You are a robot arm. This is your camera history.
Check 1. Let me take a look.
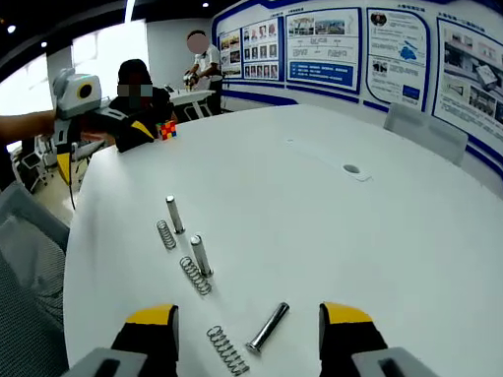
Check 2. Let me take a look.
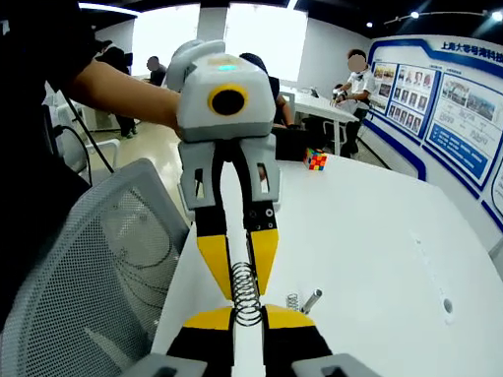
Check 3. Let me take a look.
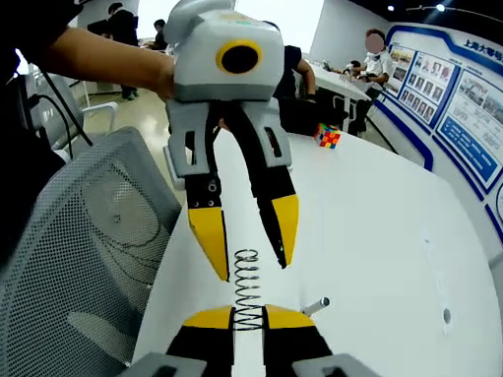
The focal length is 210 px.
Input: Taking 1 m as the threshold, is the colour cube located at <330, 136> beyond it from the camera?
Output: No
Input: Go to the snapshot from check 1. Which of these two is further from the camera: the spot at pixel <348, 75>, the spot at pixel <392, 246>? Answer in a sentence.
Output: Given the spot at pixel <348, 75> and the spot at pixel <392, 246>, the farther one from the lens is the spot at pixel <348, 75>.
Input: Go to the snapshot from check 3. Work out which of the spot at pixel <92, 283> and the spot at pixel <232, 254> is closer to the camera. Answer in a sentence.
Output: From the camera's viewpoint, the closer of the spot at pixel <92, 283> and the spot at pixel <232, 254> is the spot at pixel <92, 283>.
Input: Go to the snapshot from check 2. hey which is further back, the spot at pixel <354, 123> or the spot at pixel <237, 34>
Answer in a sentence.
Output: Looking at the spot at pixel <354, 123> and the spot at pixel <237, 34>, the one further back is the spot at pixel <237, 34>.
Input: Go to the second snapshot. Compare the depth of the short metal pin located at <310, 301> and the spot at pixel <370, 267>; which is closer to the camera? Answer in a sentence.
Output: Between the short metal pin located at <310, 301> and the spot at pixel <370, 267>, the lens is nearest to the short metal pin located at <310, 301>.
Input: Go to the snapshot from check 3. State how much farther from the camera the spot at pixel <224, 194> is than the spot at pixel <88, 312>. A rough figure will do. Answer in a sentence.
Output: The range offset of the spot at pixel <224, 194> beyond the spot at pixel <88, 312> is 0.22 m.
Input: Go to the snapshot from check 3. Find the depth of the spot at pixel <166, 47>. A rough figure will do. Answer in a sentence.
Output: Relative to the camera, the spot at pixel <166, 47> sits at a depth of 2.82 m.
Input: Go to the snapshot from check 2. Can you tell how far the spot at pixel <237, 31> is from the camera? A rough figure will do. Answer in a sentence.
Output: From the lens, the spot at pixel <237, 31> is about 3.58 m away.
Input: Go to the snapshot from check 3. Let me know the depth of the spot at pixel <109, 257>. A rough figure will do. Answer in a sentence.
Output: The scene depth at the spot at pixel <109, 257> is 0.22 m.
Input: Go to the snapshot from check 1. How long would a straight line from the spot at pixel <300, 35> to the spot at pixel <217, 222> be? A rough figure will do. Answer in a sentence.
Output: The spot at pixel <217, 222> lies at a distance from the spot at pixel <300, 35> of about 2.87 m.
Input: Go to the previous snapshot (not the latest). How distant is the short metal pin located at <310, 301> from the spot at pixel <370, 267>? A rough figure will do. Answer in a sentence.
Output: The 3D distance between the spot at pixel <370, 267> and the short metal pin located at <310, 301> comes to 0.19 m.
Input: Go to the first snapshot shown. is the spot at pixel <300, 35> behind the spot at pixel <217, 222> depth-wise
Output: Yes
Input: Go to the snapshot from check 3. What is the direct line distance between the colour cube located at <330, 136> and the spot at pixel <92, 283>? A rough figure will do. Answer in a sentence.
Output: Going straight from the colour cube located at <330, 136> to the spot at pixel <92, 283> covers 0.65 m.
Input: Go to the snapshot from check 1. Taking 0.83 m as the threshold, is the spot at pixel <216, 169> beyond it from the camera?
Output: No
